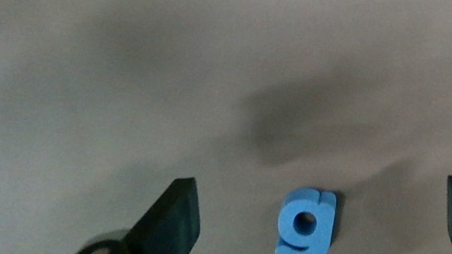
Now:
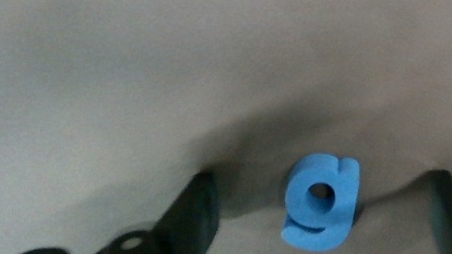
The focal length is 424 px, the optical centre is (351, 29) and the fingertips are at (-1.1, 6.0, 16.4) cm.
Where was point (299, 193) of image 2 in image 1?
[289, 219]
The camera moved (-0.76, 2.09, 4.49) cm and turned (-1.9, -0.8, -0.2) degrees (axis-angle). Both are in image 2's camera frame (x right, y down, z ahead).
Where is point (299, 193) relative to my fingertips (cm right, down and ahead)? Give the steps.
Same point in image 1: (289, 219)
Lens distortion: small
Without the rotation = (289, 219) rotated by (1.9, 0.8, 0.2) degrees = (295, 202)
Shift in y = 202 − 193 = 9 px, too small to triangulate
Depth ≈ 13.7 cm
Right of the camera = (x − centre x) × depth / focal length = (299 − 351) × 13.7 / 424 = -1.7 cm
Down from the camera = (y − centre y) × depth / focal length = (193 − 29) × 13.7 / 424 = 5.3 cm
Offset = (right, down, depth) − fingertips = (-1.7, 5.3, 13.7) − (-1.1, 6.0, 16.4) = (-0.6, -0.7, -2.7) cm
Would closing now pinch that exact spot? maybe
